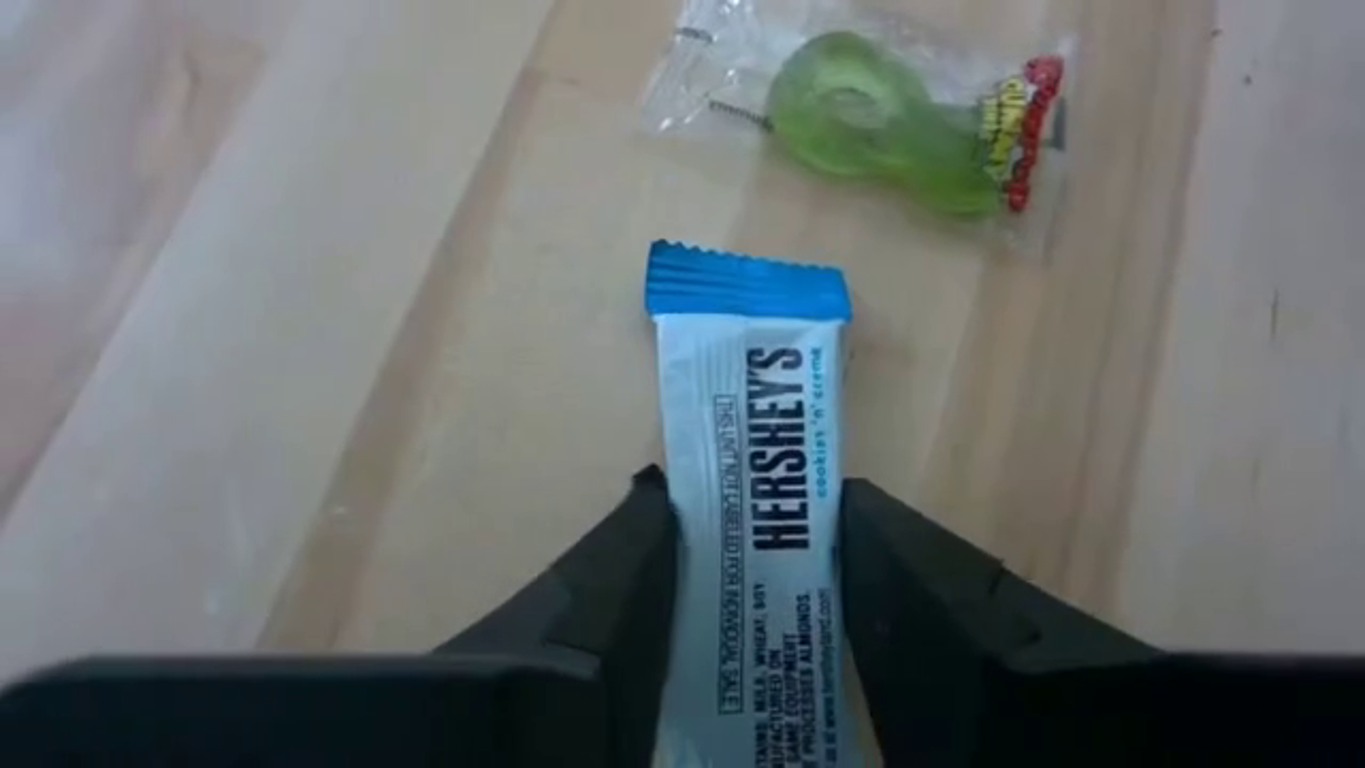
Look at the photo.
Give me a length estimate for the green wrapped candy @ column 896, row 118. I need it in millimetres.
Probably 40 mm.
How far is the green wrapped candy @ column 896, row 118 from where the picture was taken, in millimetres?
About 111 mm.
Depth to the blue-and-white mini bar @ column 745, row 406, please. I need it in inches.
The camera is 3.7 in from the blue-and-white mini bar @ column 745, row 406.
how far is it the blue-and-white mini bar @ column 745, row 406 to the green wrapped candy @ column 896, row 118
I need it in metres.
Close to 0.056 m.
